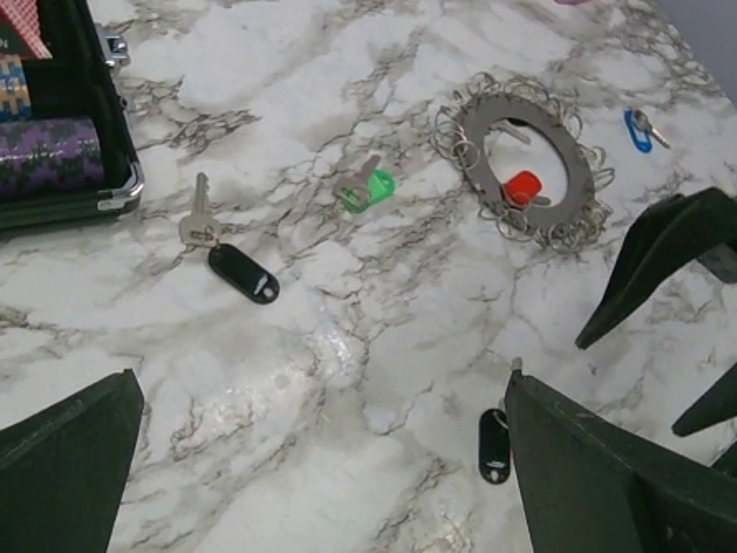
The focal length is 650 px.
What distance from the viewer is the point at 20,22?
0.38m

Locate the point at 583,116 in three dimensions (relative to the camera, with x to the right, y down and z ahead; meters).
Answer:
(0.198, -0.147, 0.611)

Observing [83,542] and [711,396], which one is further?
[711,396]

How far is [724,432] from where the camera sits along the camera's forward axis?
20.05 inches

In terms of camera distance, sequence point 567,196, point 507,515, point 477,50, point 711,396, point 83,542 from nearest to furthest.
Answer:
point 83,542, point 711,396, point 507,515, point 567,196, point 477,50

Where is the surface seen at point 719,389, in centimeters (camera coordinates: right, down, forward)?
(18.8, 6.1, 34.7)

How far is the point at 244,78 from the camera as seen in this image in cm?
46.3

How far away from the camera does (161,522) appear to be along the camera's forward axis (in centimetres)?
31.5

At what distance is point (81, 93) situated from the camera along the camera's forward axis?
364 mm

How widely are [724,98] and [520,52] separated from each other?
11.15 inches

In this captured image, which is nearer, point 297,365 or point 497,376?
point 297,365

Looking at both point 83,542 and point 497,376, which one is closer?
point 83,542

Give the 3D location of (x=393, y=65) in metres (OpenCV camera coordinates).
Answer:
(0.020, -0.170, 0.534)

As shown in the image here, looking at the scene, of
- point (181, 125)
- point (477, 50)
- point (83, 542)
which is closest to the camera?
point (83, 542)

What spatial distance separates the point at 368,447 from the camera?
14.92 inches

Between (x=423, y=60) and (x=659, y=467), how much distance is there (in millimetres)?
504

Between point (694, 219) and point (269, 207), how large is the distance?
250 mm

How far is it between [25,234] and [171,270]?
8.0cm

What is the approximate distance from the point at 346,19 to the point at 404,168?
14.3 centimetres

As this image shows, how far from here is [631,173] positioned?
1.979ft

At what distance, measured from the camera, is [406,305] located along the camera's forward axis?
0.43m

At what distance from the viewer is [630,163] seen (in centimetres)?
60.9

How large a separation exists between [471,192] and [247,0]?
224 mm
